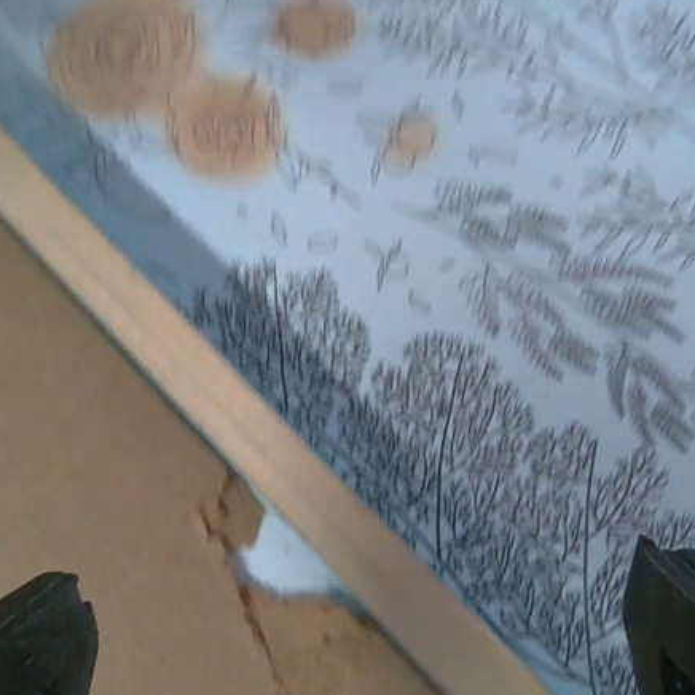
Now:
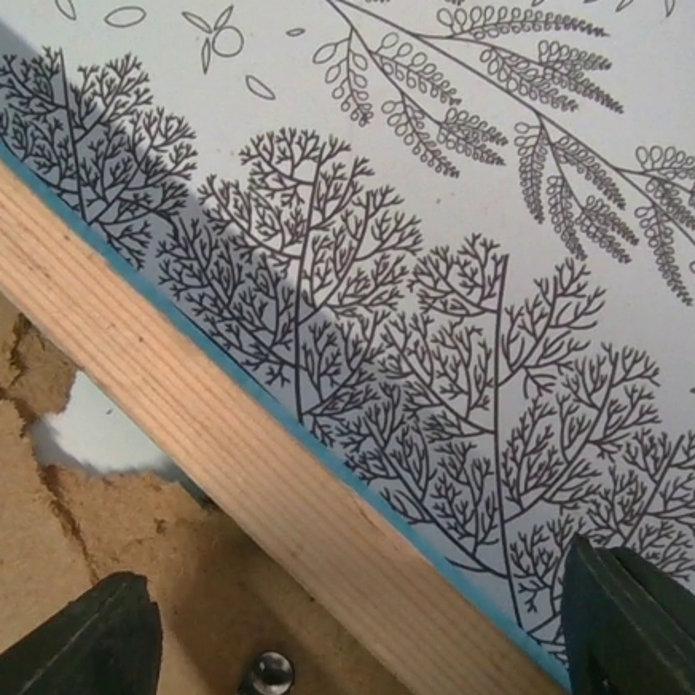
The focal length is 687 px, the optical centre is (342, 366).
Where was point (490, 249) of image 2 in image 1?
[585, 433]
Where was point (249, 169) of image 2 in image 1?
[409, 359]
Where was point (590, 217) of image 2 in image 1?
[659, 416]
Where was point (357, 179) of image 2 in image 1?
[488, 374]
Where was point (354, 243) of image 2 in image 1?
[484, 421]
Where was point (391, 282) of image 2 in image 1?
[511, 452]
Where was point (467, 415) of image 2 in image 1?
[564, 557]
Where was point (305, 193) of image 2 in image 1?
[449, 381]
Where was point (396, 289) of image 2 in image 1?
[514, 458]
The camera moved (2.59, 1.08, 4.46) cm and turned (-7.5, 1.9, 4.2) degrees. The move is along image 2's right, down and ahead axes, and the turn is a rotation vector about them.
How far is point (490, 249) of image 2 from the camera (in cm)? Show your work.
Same point in image 1: (585, 433)
Lens distortion: small
Corrected for the turn = (585, 433) rotated by (7.5, -1.9, -4.2) degrees = (560, 326)
Parallax in y = 326 - 249 = 77 px
Pixels from centre = 326 - 366 = -40 px
Depth = (focal length * move down - pixels from centre * move ahead) / parallax = (687 * 1.08 - (-40) * 4.46) / 77 = (741.96 - (-178.4)) / 77 = 920.36 / 77 = 12.0 cm
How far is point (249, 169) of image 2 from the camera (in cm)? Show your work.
Same point in image 1: (409, 359)
Lens distortion: small
Corrected for the turn = (409, 359) rotated by (7.5, -1.9, -4.2) degrees = (383, 265)
Parallax in x = 383 - 249 = 134 px
Pixels from centre = 383 - 342 = 41 px
Depth = (focal length * move right - pixels from centre * move ahead) / parallax = (687 * 2.59 - 41 * 4.46) / 134 = (1779.33 - 182.86) / 134 = 1596.47 / 134 = 11.9 cm
